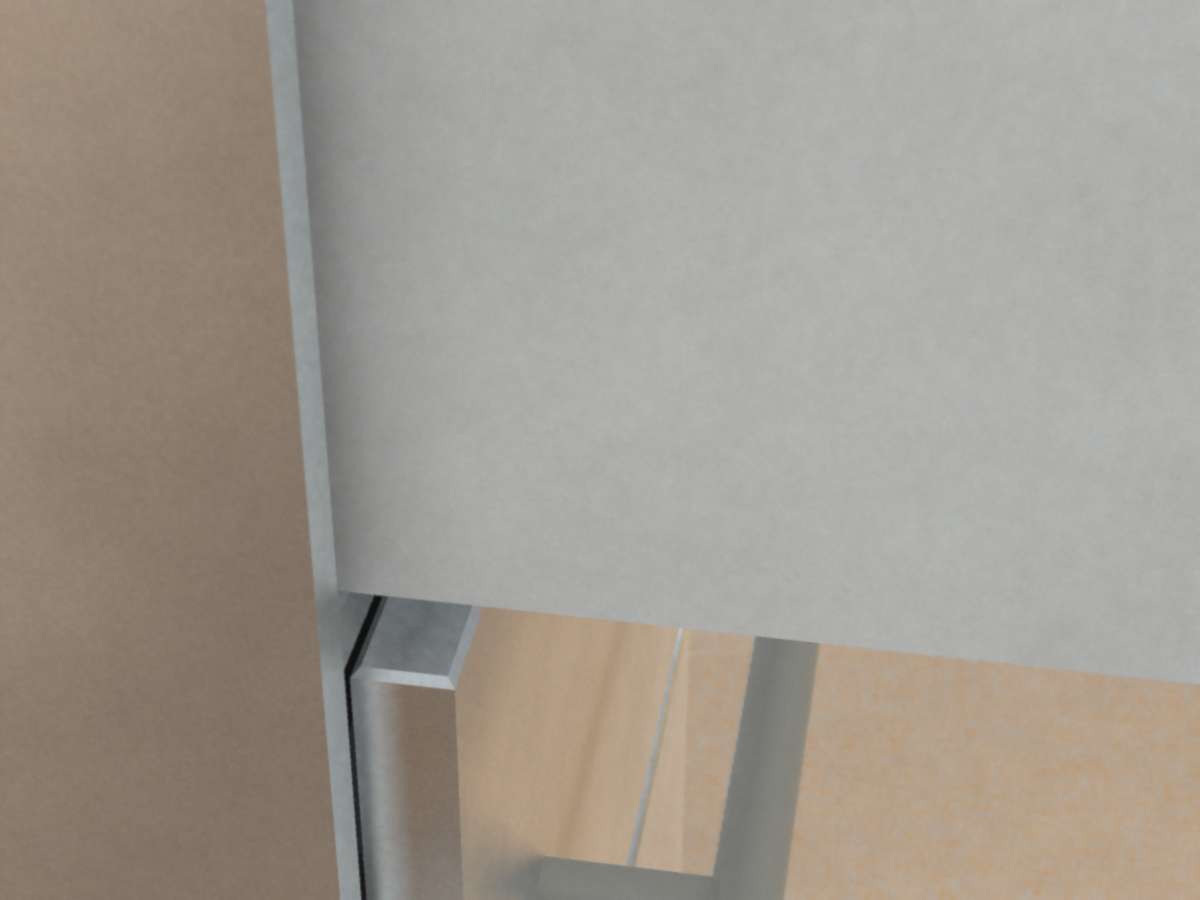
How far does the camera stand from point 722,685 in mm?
2093

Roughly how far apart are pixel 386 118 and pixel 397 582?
0.184ft

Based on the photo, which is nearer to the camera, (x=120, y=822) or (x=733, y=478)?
(x=733, y=478)

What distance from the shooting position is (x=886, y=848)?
1919 millimetres

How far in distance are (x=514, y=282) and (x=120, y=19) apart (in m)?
0.047

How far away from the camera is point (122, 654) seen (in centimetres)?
24.5

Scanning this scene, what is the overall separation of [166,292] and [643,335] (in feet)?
0.153

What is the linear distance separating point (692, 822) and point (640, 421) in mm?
1742

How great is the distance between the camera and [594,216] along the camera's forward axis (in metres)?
0.221

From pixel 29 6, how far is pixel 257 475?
0.169 ft

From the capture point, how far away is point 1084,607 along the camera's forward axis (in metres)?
0.237

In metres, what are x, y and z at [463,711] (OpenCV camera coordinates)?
(-0.016, 0.030, 0.262)

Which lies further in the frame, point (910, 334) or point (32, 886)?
point (32, 886)

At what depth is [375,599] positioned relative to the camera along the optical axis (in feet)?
1.703

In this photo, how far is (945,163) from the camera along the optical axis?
0.212 m

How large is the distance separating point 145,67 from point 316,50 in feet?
0.060

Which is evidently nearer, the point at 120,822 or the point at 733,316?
the point at 733,316

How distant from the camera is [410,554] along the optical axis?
0.248 m

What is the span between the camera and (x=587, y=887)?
1.093 feet

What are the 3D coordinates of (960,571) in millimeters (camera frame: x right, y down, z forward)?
(37, 13, 237)

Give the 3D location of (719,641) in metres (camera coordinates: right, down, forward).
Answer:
(0.112, 0.179, 2.145)
